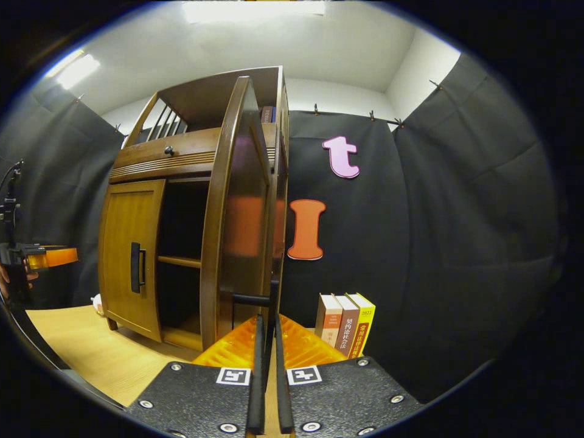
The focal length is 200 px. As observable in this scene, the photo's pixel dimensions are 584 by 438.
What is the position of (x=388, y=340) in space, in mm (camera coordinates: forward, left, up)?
(769, -566, -742)

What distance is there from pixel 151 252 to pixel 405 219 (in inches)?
42.96

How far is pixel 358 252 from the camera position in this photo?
89.4 centimetres

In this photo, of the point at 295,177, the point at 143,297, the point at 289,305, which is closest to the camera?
the point at 143,297

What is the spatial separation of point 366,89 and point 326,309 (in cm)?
252.3

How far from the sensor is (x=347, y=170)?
97.5 cm

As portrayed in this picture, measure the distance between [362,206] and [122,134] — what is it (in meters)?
1.923

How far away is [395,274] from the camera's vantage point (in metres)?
0.853

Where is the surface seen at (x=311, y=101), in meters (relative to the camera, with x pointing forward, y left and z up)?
(1.630, -0.247, 1.339)

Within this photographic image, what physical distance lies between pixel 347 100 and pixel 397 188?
1.411m

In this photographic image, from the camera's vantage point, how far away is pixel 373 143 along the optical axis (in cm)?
101.3

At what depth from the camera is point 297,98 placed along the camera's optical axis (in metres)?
1.640

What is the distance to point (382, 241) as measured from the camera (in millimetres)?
894

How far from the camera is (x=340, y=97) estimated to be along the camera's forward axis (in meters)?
1.652

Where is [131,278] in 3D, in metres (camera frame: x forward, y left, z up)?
(0.345, 0.403, -0.175)

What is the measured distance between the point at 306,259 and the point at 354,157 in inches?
26.51

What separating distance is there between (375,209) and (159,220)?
0.927 metres

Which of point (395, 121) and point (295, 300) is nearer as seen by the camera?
point (295, 300)

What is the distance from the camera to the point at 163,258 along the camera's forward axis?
0.404 m

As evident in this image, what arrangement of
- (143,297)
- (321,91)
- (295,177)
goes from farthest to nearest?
1. (321,91)
2. (295,177)
3. (143,297)

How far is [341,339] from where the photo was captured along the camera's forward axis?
15.16 inches

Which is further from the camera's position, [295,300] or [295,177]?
[295,177]

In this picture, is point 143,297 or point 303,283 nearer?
point 143,297
